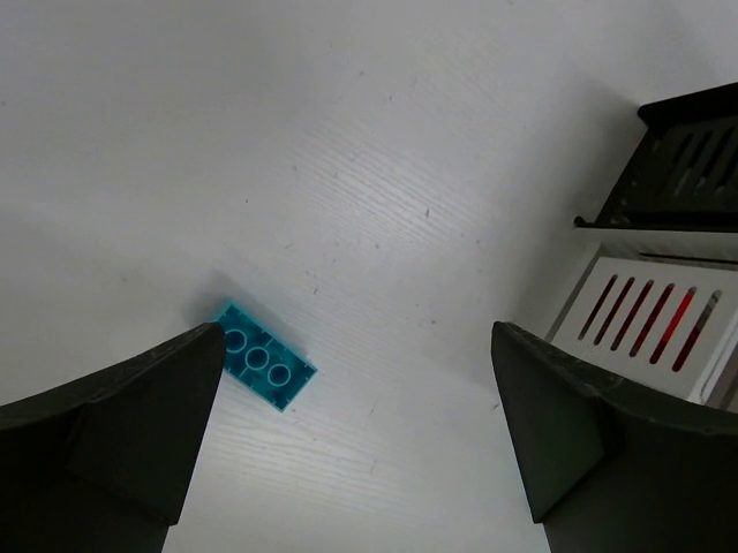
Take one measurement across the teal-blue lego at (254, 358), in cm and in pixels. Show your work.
Actual size ≈ 3.0 cm
Edges: (238, 379), (273, 335)
Size in the image = √((273 - 238)² + (379 - 335)²) = 56 px
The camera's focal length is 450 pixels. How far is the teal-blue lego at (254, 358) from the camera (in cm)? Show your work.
Depth = focal length × actual size / size in the image = 450 × 3.0 / 56 = 24.1 cm
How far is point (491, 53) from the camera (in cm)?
28.9
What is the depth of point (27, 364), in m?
0.225
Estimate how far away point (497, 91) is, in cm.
29.4
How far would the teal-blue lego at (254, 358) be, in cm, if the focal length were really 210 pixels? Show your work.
Depth = focal length × actual size / size in the image = 210 × 3.0 / 56 = 11.2 cm
